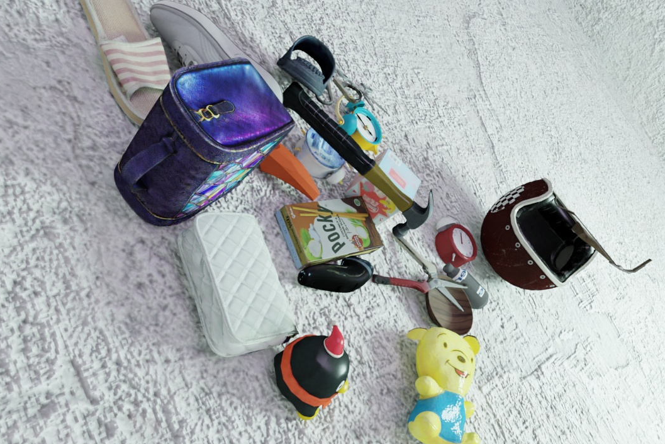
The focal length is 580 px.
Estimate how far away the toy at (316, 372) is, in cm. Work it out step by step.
Edge pixels: (278, 389), (344, 339)
Real size across the view ≈ 11.2 cm
Size in the image = √((344 − 278)² + (389 − 339)²) = 83 px
Depth = focal length × real size / size in the image = 580 × 11.2 / 83 = 78.3 cm
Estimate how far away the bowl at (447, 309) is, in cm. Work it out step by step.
Edge pixels: (427, 311), (472, 311)
Real size across the view ≈ 8.6 cm
Size in the image = 472 − 427 = 45 px
Depth = focal length × real size / size in the image = 580 × 8.6 / 45 = 110.8 cm
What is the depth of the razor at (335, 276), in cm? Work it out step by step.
Edge pixels: (300, 284), (373, 267)
Real size across the view ≈ 12.2 cm
Size in the image = √((373 − 300)² + (284 − 267)²) = 75 px
Depth = focal length × real size / size in the image = 580 × 12.2 / 75 = 94.3 cm
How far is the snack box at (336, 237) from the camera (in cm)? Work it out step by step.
Edge pixels: (284, 240), (372, 219)
Real size across the view ≈ 15.4 cm
Size in the image = √((372 − 284)² + (240 − 219)²) = 90 px
Depth = focal length × real size / size in the image = 580 × 15.4 / 90 = 99.2 cm
